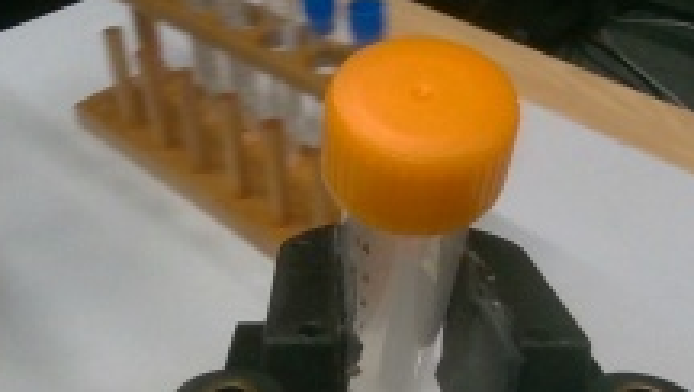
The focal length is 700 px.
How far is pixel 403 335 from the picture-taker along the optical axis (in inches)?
3.40

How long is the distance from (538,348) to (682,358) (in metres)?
0.27

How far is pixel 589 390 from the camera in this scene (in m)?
0.07

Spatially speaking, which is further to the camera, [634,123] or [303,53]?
[634,123]

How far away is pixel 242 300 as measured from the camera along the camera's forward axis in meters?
0.32

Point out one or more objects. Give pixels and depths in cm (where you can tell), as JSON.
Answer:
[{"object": "rack", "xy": [210, 91]}, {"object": "orange cap", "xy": [419, 136], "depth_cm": 5.9}]

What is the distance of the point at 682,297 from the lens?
12.96 inches

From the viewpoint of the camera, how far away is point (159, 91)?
368 millimetres

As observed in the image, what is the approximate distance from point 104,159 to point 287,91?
128 mm

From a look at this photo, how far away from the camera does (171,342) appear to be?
0.30 m

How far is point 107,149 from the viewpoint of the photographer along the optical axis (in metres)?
0.41

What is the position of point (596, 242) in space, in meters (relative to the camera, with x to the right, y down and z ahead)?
(0.126, 0.024, 0.356)

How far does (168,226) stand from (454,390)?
0.29 meters

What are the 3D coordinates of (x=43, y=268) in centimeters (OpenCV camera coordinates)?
(-14.8, 3.5, 33.4)

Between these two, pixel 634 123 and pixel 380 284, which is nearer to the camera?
pixel 380 284

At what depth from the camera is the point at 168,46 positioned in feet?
1.64

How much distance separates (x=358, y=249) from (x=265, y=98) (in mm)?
312

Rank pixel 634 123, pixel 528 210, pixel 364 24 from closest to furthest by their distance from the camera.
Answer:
pixel 364 24 < pixel 528 210 < pixel 634 123
